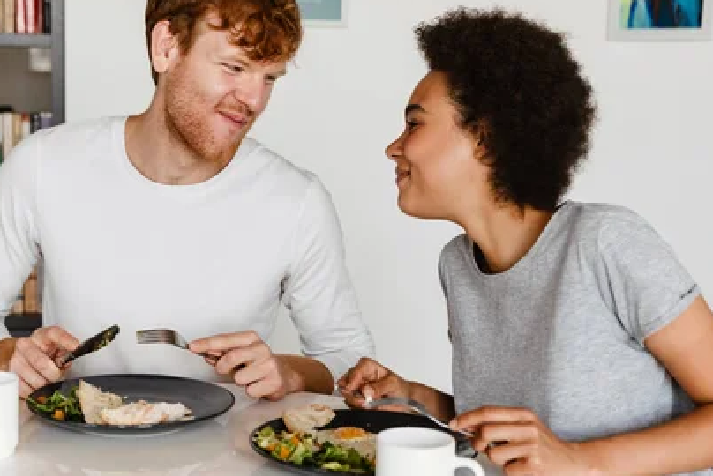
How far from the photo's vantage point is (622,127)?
3.31 metres

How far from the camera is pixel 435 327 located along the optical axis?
3488mm

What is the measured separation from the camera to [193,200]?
1881 millimetres

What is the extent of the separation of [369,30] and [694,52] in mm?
1006

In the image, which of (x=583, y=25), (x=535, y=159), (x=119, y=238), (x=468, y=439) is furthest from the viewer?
(x=583, y=25)

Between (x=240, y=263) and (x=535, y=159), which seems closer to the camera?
(x=535, y=159)

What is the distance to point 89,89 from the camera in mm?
3169

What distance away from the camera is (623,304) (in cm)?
136

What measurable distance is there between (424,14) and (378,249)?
0.78 m

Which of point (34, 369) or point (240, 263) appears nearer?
point (34, 369)

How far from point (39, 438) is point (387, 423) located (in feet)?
1.50

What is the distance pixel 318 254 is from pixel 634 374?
0.72 metres

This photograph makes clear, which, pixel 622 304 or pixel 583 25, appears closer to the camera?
pixel 622 304

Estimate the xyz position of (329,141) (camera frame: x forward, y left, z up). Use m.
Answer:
(3.36, 0.09, 0.31)

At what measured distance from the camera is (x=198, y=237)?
1867 millimetres

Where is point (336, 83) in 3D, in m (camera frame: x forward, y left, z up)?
(3.34, 0.07, 0.50)

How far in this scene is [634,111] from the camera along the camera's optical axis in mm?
3301

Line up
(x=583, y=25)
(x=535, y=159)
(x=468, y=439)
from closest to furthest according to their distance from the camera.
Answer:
(x=468, y=439) < (x=535, y=159) < (x=583, y=25)

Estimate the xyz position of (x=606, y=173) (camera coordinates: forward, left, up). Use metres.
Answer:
(3.35, -0.80, 0.21)

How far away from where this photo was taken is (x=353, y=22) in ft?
10.9

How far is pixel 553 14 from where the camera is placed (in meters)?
3.32

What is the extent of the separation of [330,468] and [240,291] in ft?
2.46

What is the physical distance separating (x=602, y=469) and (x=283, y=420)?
408 millimetres
